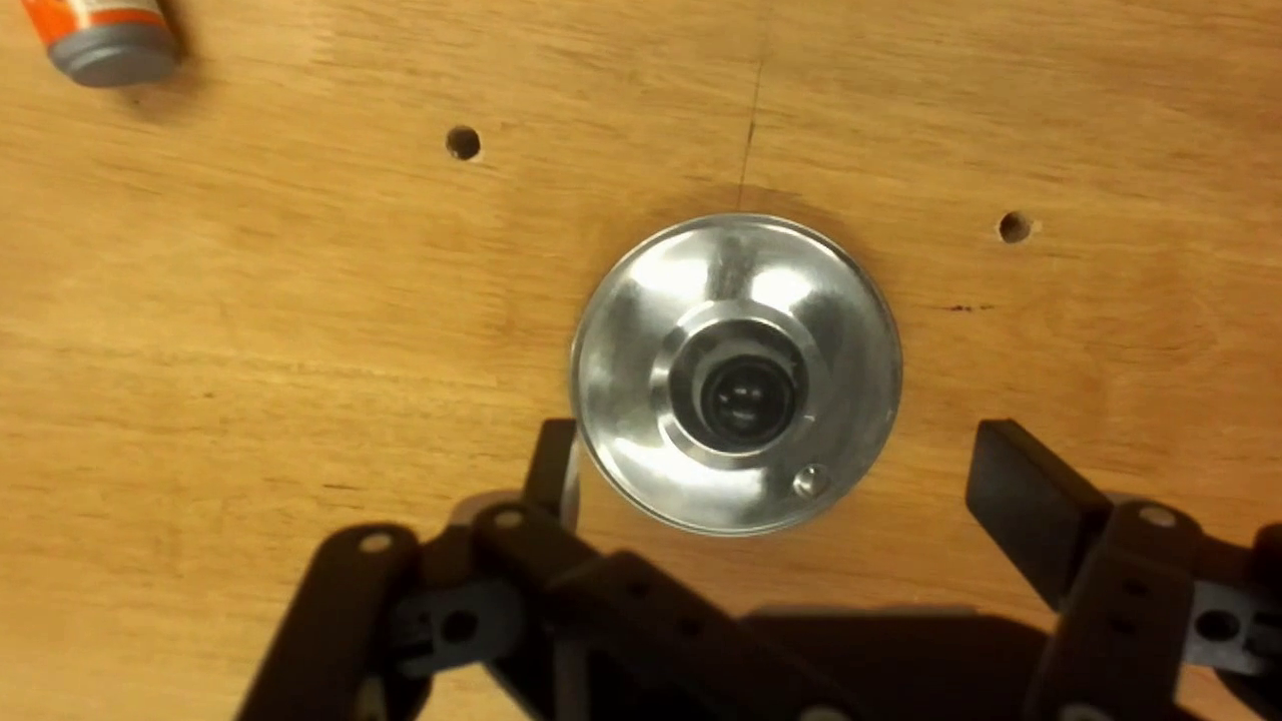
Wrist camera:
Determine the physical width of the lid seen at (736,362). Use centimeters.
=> Around 9.3 centimeters.
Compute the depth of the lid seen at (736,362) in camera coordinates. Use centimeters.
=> Around 19.4 centimeters.
